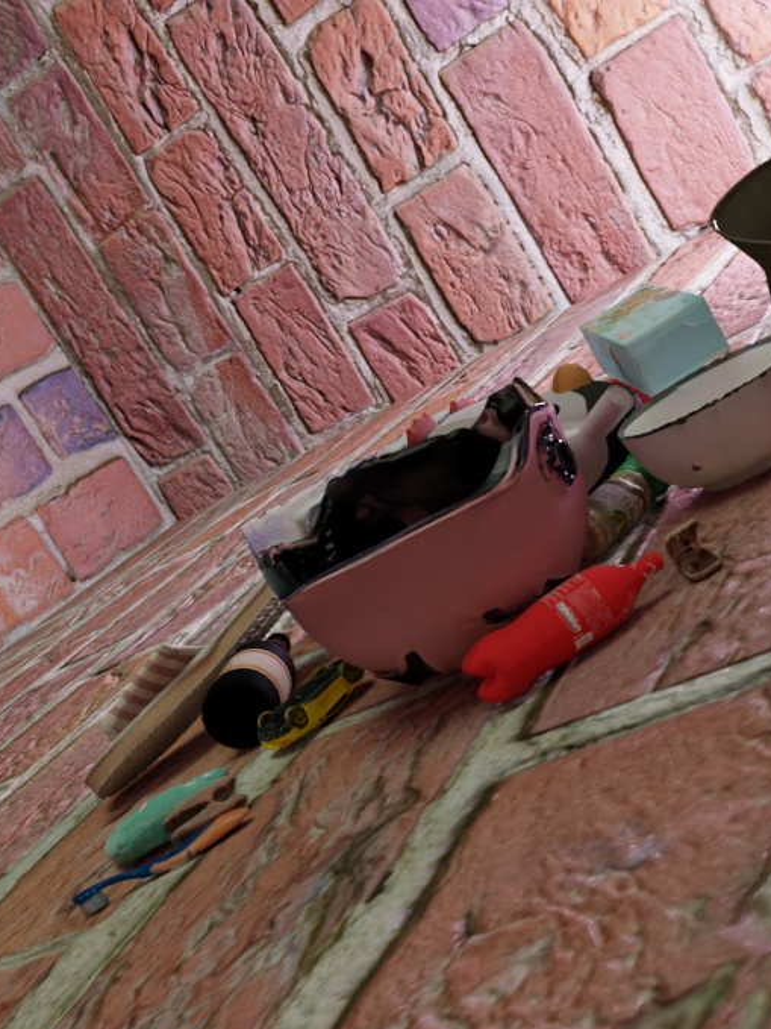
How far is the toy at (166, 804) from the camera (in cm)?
99.9
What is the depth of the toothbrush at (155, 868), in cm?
92.9
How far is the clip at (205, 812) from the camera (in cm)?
95.2
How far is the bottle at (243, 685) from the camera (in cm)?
117.3
